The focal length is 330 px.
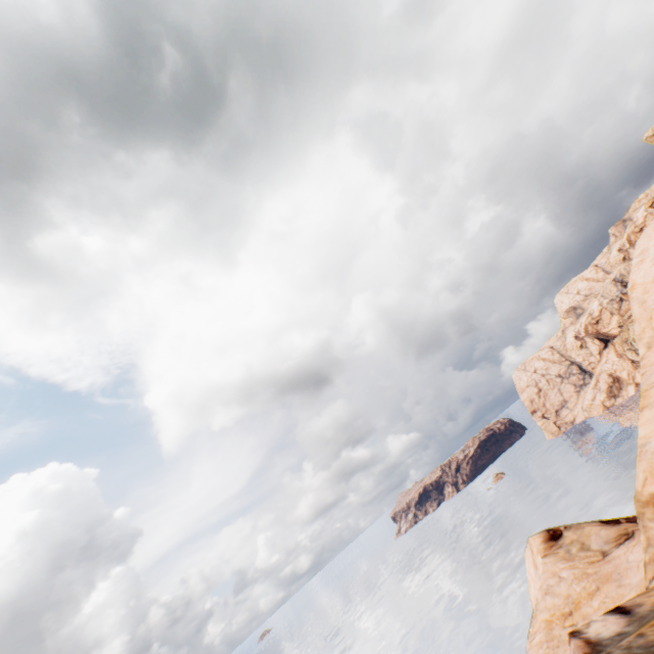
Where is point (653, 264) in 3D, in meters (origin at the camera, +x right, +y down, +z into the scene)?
(10.97, -2.11, 10.98)

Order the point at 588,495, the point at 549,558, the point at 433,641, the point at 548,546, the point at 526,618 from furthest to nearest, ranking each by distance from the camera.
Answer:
the point at 588,495, the point at 433,641, the point at 526,618, the point at 548,546, the point at 549,558

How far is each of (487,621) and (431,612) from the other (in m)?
25.0

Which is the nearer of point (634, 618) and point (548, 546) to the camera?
point (634, 618)

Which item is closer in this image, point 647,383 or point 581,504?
point 647,383

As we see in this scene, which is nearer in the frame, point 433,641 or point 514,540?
point 433,641

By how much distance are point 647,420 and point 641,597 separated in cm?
577

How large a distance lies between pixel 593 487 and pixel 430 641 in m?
46.7

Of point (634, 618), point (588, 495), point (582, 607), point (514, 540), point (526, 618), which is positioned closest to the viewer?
point (634, 618)

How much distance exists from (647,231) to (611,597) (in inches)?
533

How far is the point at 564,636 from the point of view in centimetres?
1256

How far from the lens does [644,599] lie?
5.57m

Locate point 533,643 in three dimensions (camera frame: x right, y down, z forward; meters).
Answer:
(8.69, 13.28, 13.73)

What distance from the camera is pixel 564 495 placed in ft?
255

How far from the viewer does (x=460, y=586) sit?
255 ft

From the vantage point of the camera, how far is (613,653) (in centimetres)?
444

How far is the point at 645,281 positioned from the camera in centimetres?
1108

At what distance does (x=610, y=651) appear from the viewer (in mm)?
4504

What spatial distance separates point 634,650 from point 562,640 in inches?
487

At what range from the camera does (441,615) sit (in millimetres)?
71812

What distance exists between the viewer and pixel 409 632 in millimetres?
76875

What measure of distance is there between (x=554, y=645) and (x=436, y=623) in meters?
78.8

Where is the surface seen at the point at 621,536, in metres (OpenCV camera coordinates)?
(13.31, 9.48, 14.76)
